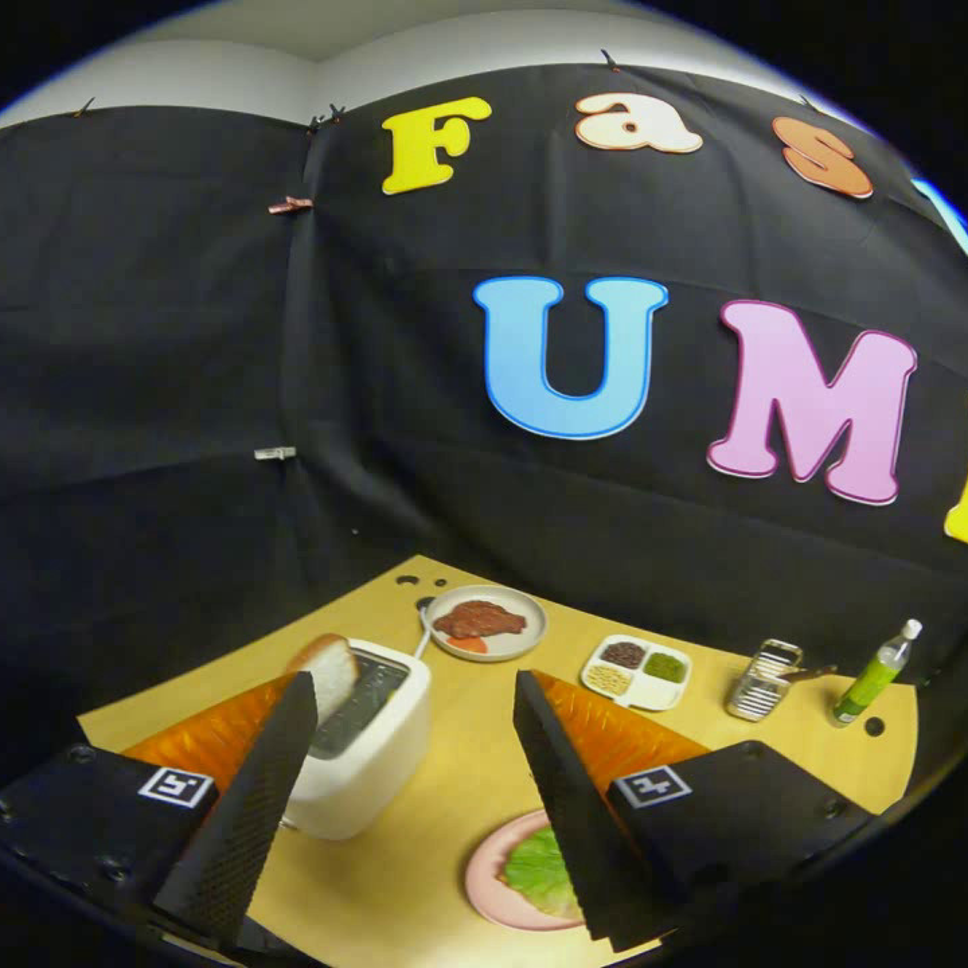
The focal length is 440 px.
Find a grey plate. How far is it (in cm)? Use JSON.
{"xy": [527, 641], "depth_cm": 66.1}
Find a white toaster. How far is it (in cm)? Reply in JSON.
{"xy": [363, 764], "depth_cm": 27.2}
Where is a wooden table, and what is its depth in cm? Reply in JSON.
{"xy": [457, 769], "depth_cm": 42.3}
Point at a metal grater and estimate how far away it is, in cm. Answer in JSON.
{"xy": [761, 678], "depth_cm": 42.1}
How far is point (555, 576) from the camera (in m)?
0.800
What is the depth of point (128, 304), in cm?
63.7
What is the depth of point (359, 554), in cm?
110.0
